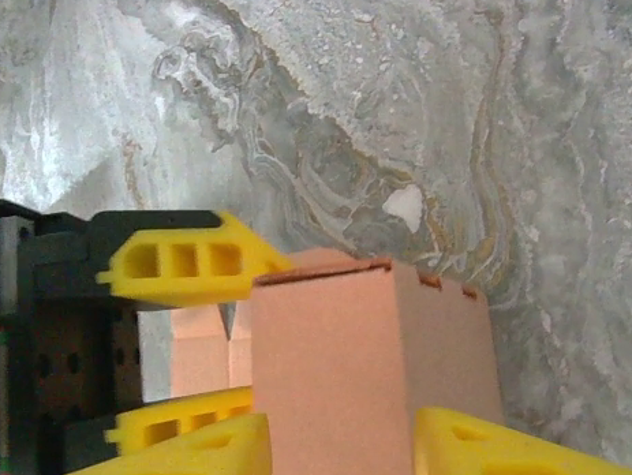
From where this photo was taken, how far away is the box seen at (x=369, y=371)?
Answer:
12.6 cm.
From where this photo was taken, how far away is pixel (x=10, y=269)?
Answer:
16.5 cm.
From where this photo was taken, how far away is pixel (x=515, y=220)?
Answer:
20.9 cm.
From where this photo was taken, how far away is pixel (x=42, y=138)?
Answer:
44.4 cm.
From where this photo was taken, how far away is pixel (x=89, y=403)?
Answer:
17.8 cm.
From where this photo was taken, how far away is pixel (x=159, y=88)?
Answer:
36.3 cm.
